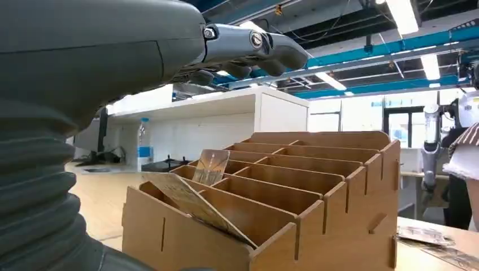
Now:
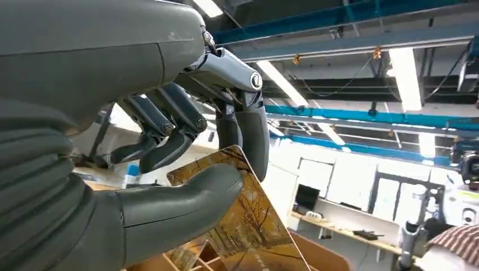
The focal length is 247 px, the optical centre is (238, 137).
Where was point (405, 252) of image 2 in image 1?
[428, 171]
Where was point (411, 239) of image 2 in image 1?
[432, 157]
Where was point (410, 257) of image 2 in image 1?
[434, 175]
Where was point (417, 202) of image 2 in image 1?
[431, 122]
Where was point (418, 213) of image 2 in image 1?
[434, 132]
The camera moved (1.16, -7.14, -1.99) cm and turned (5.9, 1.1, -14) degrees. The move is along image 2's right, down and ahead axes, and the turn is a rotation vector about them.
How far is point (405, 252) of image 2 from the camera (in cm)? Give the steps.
Same point in image 1: (428, 171)
Lens distortion: small
Corrected for the turn = (428, 171) rotated by (-5.9, -1.1, 14) degrees = (409, 242)
Disparity in y = 242 − 252 = -10 px
Pixels from centre = 242 − 137 = 105 px
Depth = (focal length × move down − pixels from centre × move ahead) / disparity = (247 × (-7.14) − 105 × (-1.99)) / (-10) = (-1763.58 − (-208.95)) / (-10) = -1554.63 / (-10) = 155.5 cm
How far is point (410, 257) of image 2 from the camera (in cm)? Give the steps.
Same point in image 1: (434, 175)
Lens distortion: small
Corrected for the turn = (434, 175) rotated by (-5.9, -1.1, 14) degrees = (414, 248)
Disparity in y = 248 − 257 = -9 px, too small to triangulate
Depth ≈ 154.0 cm
